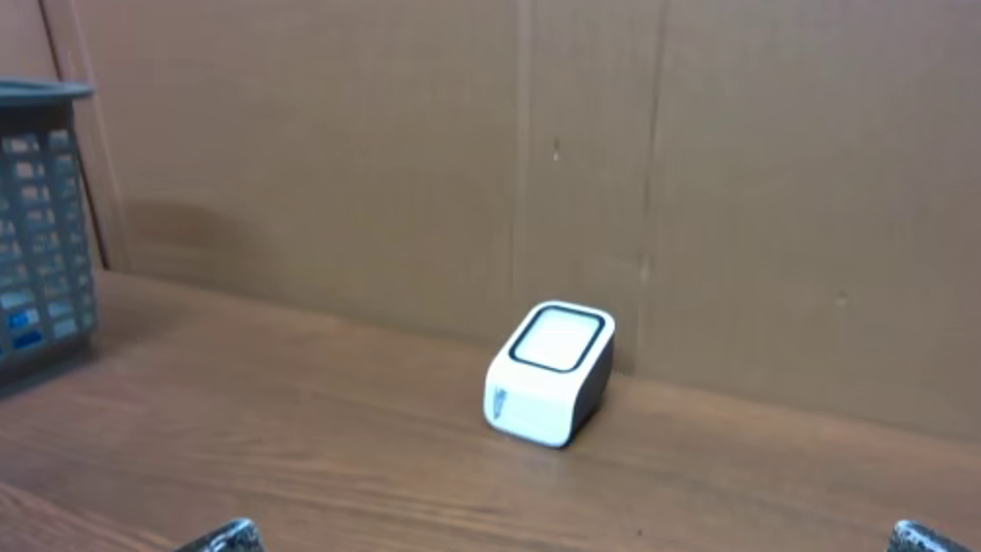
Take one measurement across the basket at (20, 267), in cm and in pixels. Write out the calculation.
Physical size ≈ 26.8 cm
Edges: (22, 83), (22, 368)
Apparent size = 368 - 83 = 285 px
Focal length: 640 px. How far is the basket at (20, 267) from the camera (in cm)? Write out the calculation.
Depth = focal length · physical size / apparent size = 640 · 26.8 / 285 = 60.2 cm
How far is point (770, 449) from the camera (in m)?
0.58
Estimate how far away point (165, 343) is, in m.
0.74
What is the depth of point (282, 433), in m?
0.58
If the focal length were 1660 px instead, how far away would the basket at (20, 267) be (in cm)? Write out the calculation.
Depth = focal length · physical size / apparent size = 1660 · 26.8 / 285 = 156.1 cm
